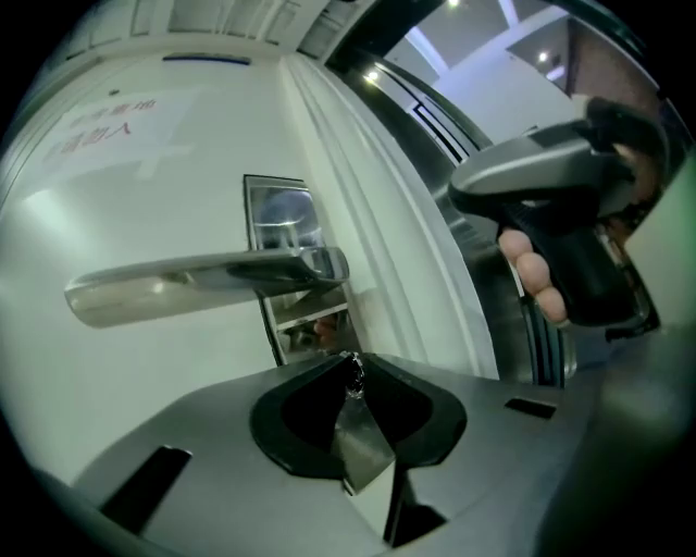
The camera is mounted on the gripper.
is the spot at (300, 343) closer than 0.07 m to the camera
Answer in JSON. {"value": false}
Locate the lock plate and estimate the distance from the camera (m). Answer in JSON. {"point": [277, 212], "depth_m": 0.135}
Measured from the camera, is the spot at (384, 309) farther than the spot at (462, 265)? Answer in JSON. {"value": false}
